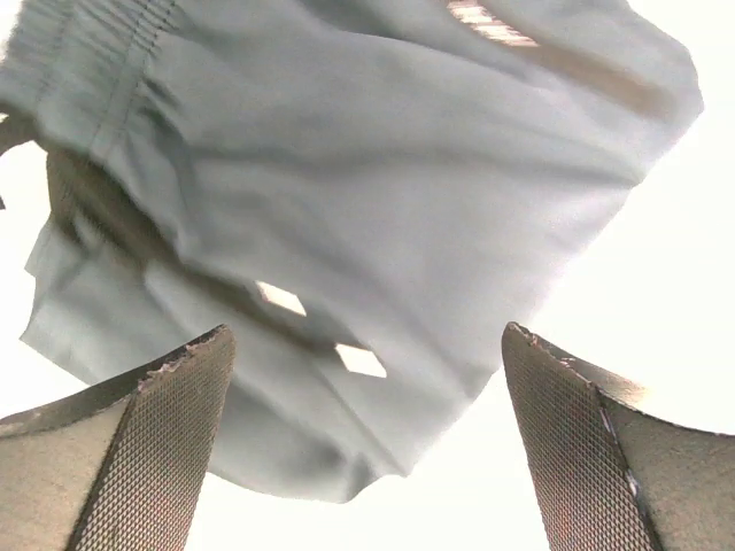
Query: distance from camera to the gathered waistband at <92, 56>?
Result: Estimated at 7.1 inches.
Query: Which object, the spot at <409, 340> or the spot at <128, 388>, has more distance to the camera?
Result: The spot at <409, 340> lies farther out.
Query: please estimate depth for the spot at <78, 250>
Result: That's 7.6 inches.
Query: How distant is the spot at <464, 77> from the gathered waistband at <92, 56>?
Result: That's roughly 6.5 inches.
Query: The spot at <464, 77> — depth?
Result: Somewhere near 8.2 inches.
Query: Estimate how far the spot at <409, 340> lies from the spot at <128, 388> in the physical scene.
Result: They're about 6.3 inches apart.
Query: Depth to the spot at <405, 184>, please.
Result: 8.4 inches, roughly.
